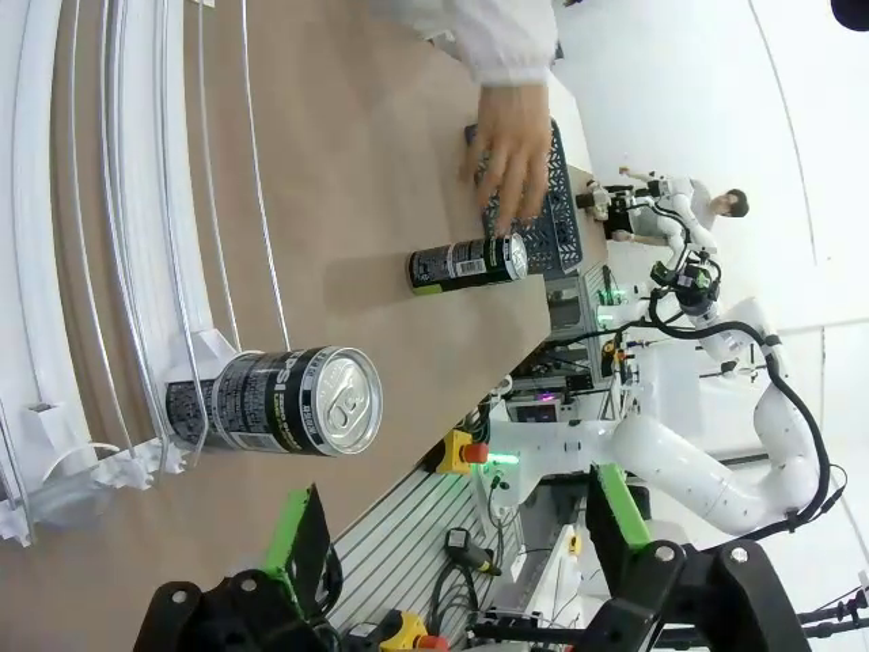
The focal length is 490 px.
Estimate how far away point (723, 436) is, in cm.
387.1
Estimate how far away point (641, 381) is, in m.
2.618
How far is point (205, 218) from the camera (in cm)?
33.5
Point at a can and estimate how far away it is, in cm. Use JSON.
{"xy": [484, 261], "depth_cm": 55.4}
